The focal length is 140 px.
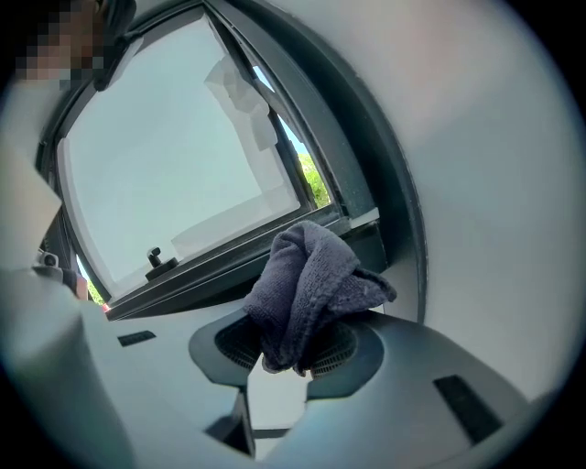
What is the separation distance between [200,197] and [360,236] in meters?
0.33

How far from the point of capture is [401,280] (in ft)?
0.47

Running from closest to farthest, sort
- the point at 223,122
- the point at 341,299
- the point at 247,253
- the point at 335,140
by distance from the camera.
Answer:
the point at 341,299
the point at 335,140
the point at 247,253
the point at 223,122

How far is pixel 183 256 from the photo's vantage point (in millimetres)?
301

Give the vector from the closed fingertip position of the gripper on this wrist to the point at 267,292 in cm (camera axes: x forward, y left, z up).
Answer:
(-3.1, 0.7, 1.7)

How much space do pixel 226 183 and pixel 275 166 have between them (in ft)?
0.38

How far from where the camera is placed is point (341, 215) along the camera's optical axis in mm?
136

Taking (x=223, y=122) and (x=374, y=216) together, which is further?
(x=223, y=122)

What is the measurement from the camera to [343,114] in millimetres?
105

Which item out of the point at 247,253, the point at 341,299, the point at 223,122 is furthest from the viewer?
the point at 223,122

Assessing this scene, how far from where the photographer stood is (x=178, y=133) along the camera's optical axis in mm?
232

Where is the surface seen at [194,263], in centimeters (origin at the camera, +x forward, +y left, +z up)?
(26.4, 21.6, -7.2)

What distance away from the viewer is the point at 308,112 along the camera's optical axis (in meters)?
0.10

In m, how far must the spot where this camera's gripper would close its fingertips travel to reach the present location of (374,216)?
0.11

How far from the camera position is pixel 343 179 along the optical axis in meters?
0.11

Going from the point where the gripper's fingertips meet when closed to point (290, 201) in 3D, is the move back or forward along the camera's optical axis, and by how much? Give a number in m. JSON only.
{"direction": "forward", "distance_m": 0.196}

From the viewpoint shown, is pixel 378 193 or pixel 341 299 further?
pixel 378 193

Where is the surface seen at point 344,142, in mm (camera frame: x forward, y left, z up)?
(109, -48, 80)

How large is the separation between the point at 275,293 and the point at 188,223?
0.32 metres

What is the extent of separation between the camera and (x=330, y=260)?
0.244 feet

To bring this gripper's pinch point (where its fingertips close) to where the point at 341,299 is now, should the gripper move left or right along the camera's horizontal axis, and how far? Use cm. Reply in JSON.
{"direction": "right", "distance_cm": 3.3}

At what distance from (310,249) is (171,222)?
1.200ft

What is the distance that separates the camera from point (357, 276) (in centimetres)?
7.0

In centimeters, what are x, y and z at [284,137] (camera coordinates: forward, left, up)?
(24.5, 1.6, 18.6)

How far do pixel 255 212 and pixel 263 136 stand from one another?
6.45 inches

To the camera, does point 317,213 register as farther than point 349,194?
Yes

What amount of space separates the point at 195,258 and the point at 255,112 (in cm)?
31.1
